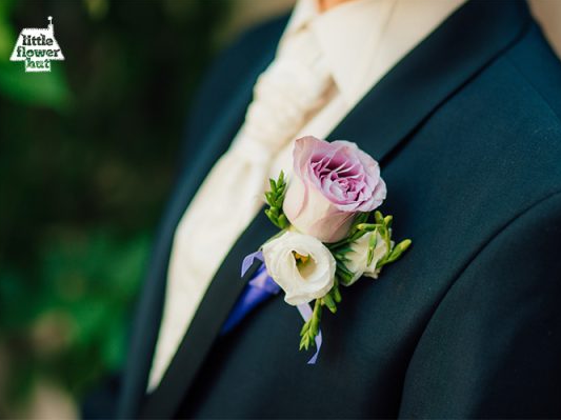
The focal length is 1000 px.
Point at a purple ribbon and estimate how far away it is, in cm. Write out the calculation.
Position in the image: (260, 295)
Edges: (241, 277), (319, 351)
Apparent span = √((319 - 241)² + (351 - 277)²) = 108 px
Real span ≈ 6.6 cm
Distance = focal length · real span / apparent span = 1000 · 6.6 / 108 = 61.1 cm
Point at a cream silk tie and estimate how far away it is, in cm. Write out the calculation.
Position in the image: (240, 183)
Edges: (148, 385), (313, 35)
Apparent span = √((313 - 148)² + (385 - 35)²) = 387 px
Real span ≈ 25.9 cm
Distance = focal length · real span / apparent span = 1000 · 25.9 / 387 = 66.9 cm
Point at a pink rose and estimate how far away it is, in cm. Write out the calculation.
Position in the image: (331, 187)
Edges: (304, 233), (356, 145)
Apparent span = √((356 - 304)² + (233 - 145)²) = 102 px
Real span ≈ 5.5 cm
Distance = focal length · real span / apparent span = 1000 · 5.5 / 102 = 53.9 cm
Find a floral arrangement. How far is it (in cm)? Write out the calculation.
Position in the image: (325, 230)
Edges: (313, 360), (340, 141)
Apparent span = √((340 - 313)² + (360 - 141)²) = 221 px
Real span ≈ 12.0 cm
Distance = focal length · real span / apparent span = 1000 · 12.0 / 221 = 54.3 cm
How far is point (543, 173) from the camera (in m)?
0.537
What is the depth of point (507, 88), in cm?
58.5
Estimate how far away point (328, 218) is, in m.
0.535
